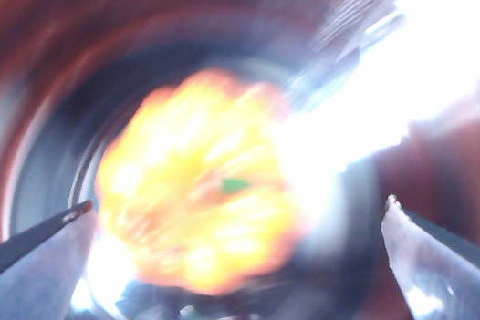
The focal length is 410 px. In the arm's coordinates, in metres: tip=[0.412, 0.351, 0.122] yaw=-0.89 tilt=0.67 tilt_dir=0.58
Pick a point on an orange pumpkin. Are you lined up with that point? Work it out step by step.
Orange pumpkin: at (201, 193)
Where the gripper would land if it went straight down: (239, 213)
Offset right in the image: about -0.013 m
Offset up in the image: about 0.006 m
Image right, in the arm's axes = (cos(yaw), sin(yaw)) = (cos(-0.89), sin(-0.89)) = (0.629, -0.777)
Image up, in the arm's axes = (-sin(yaw), cos(yaw)) = (0.777, 0.629)
Move = offset right * image right + offset up * image up = -0.013 * (0.629, -0.777) + 0.006 * (0.777, 0.629) = (-0.004, 0.014) m
Goal = tip + move = (0.412, 0.351) + (-0.004, 0.014) = (0.408, 0.365) m
Length of the move = sqrt((-0.004)^2 + 0.014^2) = 0.015 m
Lined up (within 0.02 m)? 0.015 < 0.02, so yes
